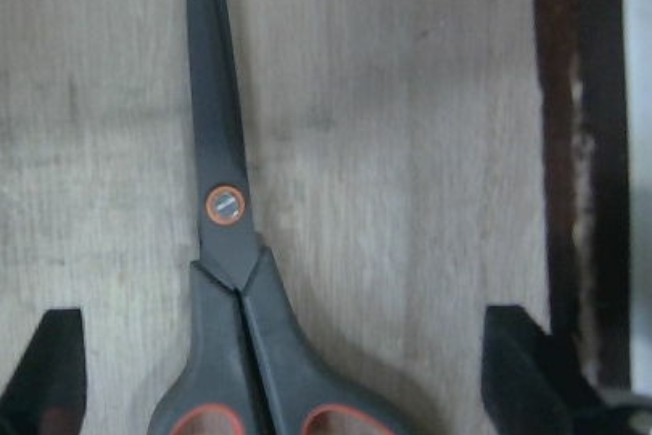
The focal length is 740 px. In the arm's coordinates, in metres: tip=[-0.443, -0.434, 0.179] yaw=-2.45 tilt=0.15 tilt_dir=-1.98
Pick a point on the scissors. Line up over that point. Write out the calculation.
Scissors: pixel (253, 374)
Where the gripper would land: (247, 323)
Error right in the picture ≈ 0.002 m
Error up in the picture ≈ -0.015 m
Picture right, in the arm's axes = (cos(yaw), sin(yaw)) = (cos(-2.45), sin(-2.45)) = (-0.770, -0.638)
Picture up, in the arm's axes = (-sin(yaw), cos(yaw)) = (0.638, -0.770)
Move = error right · picture right + error up · picture up = 0.002 · (-0.770, -0.638) + (-0.015) · (0.638, -0.770) = (-0.011, 0.010) m
Goal = tip + move = (-0.443, -0.434) + (-0.011, 0.010) = (-0.454, -0.424) m
Length of the move = √((-0.011)² + 0.010²) = 0.015 m
Lined up to begin with (within 0.02 m)? 0.015 < 0.02, so yes
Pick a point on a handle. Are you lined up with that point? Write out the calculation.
Handle: pixel (306, 390)
Where the gripper would land: (247, 323)
Error right in the picture ≈ 0.017 m
Error up in the picture ≈ -0.019 m
Picture right, in the arm's axes = (cos(yaw), sin(yaw)) = (cos(-2.45), sin(-2.45)) = (-0.770, -0.638)
Picture up, in the arm's axes = (-sin(yaw), cos(yaw)) = (0.638, -0.770)
Move = error right · picture right + error up · picture up = 0.017 · (-0.770, -0.638) + (-0.019) · (0.638, -0.770) = (-0.025, 0.004) m
Goal = tip + move = (-0.443, -0.434) + (-0.025, 0.004) = (-0.468, -0.430) m
Length of the move = √((-0.025)² + 0.004²) = 0.025 m
Lined up (within 0.02 m)? 0.025 ≥ 0.02, so no
